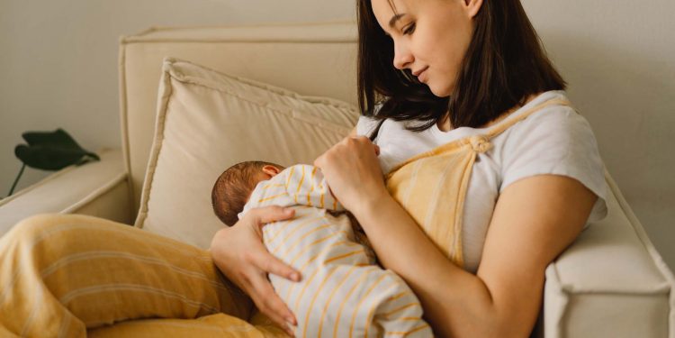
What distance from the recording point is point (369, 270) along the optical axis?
877mm

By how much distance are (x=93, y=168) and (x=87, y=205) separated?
343mm

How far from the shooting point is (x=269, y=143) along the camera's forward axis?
141 centimetres

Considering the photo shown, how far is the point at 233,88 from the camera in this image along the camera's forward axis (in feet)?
4.82

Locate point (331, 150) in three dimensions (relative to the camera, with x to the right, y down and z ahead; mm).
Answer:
(-10, -32, 1070)

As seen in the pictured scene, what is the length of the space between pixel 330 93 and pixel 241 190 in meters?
0.47

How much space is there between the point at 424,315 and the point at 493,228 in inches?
6.5

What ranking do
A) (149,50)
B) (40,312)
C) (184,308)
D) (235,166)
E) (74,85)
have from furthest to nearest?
(74,85) > (149,50) > (235,166) > (184,308) > (40,312)

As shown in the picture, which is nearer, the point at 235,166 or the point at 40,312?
the point at 40,312

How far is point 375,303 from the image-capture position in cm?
82

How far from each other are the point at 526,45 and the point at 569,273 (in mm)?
468

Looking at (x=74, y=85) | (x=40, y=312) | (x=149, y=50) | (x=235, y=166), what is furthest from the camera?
(x=74, y=85)

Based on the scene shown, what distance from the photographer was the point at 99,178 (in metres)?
1.66

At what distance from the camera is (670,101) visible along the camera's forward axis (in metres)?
1.64

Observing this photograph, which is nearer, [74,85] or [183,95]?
[183,95]

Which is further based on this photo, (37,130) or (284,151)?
(37,130)

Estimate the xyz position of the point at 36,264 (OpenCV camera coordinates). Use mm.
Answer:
(-419, 133, 849)

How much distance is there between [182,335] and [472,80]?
653 millimetres

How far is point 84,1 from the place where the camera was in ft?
6.27

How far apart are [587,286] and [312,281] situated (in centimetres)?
37

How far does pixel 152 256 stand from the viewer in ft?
3.21

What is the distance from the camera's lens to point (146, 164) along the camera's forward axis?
64.1 inches

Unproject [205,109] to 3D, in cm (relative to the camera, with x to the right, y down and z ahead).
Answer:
(-31, -14, 144)
